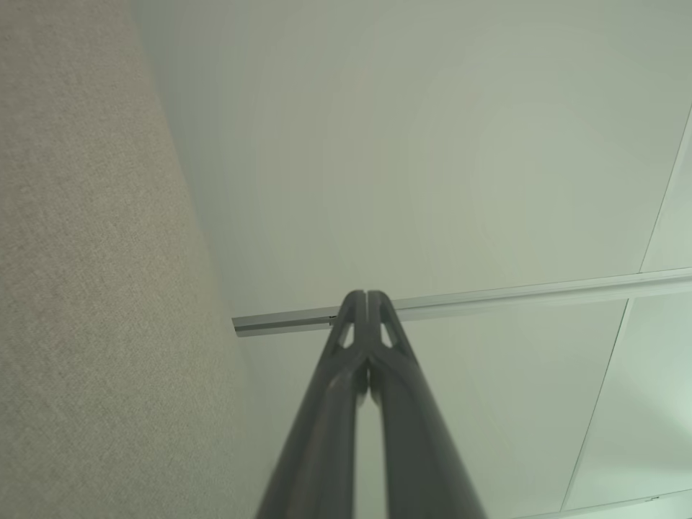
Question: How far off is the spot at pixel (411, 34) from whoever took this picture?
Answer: 0.434 metres.

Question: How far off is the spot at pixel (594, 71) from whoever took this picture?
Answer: 0.430 metres.

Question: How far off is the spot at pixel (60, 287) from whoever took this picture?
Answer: 0.198 metres.

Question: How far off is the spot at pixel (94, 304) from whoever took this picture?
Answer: 0.222 metres.

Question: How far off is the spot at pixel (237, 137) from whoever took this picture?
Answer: 0.518 metres.

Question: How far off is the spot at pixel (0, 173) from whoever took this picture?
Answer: 0.170 metres.

